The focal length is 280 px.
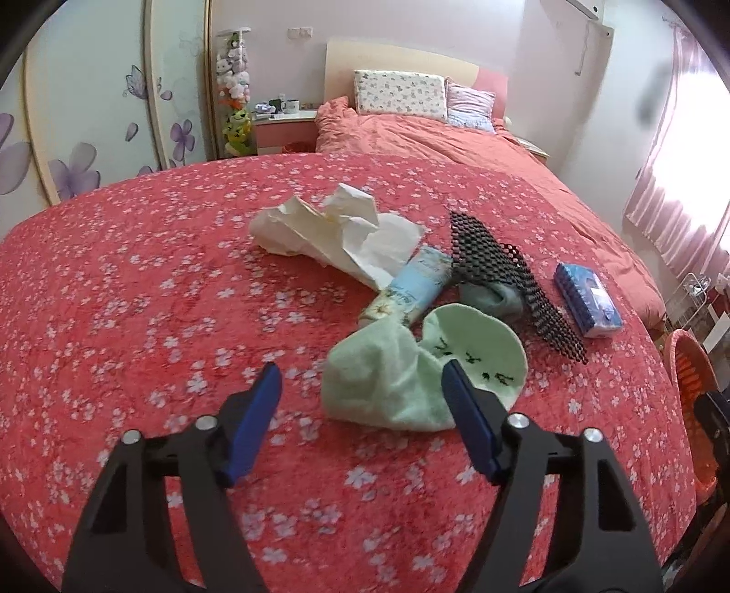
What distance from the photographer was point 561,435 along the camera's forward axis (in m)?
0.065

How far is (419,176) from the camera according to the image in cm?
33.1

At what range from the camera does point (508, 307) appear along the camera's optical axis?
0.510ft

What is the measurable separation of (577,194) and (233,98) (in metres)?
3.289

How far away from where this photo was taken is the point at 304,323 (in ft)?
0.554

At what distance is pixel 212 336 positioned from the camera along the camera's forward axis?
0.504ft

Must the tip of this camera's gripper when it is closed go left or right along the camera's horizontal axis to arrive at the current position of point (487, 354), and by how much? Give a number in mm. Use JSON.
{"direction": "right", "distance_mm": 73}

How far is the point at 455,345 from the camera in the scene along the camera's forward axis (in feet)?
0.520

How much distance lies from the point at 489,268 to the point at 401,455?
126mm

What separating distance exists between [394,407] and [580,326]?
0.182m

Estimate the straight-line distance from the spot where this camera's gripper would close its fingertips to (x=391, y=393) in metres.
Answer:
0.021

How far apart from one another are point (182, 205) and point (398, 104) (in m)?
1.839

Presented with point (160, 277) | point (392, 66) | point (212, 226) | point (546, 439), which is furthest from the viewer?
point (392, 66)

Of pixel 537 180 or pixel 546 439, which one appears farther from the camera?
pixel 537 180

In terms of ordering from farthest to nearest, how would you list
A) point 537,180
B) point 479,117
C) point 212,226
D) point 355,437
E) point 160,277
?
point 479,117, point 537,180, point 212,226, point 160,277, point 355,437

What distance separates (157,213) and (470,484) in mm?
362

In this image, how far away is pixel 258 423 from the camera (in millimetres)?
83

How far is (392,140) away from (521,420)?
4.614ft

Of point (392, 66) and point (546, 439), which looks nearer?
point (546, 439)

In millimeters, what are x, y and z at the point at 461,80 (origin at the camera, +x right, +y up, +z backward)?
(755, 1692, -1593)

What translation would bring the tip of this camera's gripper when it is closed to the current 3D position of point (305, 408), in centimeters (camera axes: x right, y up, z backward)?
(-3.0, -2.1, -0.3)

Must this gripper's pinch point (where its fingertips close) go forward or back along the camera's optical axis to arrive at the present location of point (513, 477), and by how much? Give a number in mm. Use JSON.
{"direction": "back", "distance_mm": 80}

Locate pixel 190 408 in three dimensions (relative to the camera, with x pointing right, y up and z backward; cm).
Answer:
(-9.3, -5.9, -12.2)

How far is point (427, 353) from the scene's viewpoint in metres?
0.131

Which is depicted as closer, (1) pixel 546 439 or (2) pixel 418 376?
(1) pixel 546 439

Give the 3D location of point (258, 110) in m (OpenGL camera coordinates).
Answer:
(-0.709, 1.259, -1.470)

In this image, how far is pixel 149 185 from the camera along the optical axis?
0.934 ft
